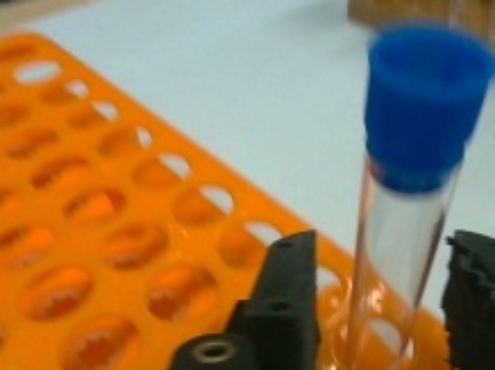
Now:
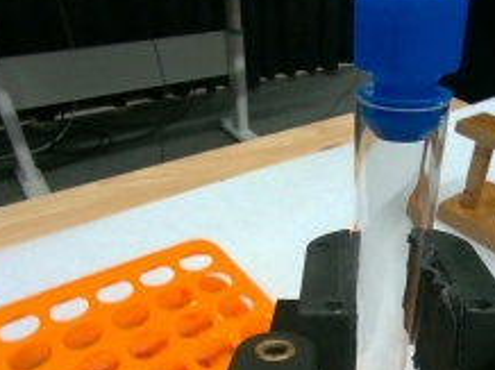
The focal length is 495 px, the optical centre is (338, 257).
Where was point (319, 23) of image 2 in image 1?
out of view
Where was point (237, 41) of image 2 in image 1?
out of view
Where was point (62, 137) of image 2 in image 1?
out of view
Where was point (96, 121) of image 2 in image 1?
out of view
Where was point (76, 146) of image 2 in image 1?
out of view
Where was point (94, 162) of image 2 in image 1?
out of view
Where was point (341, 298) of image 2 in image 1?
on the gripper
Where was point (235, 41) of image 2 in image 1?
out of view
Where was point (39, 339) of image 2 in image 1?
out of view
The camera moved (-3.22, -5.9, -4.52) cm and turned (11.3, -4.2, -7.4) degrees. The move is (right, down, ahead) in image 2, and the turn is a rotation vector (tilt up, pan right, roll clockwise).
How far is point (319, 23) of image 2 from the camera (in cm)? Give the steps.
In image 1: out of view, so can't triangulate
Depth by eye ≈ 245.7 cm
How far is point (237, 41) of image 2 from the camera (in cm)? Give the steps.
In image 1: out of view, so can't triangulate
Depth by eye ≈ 172.2 cm
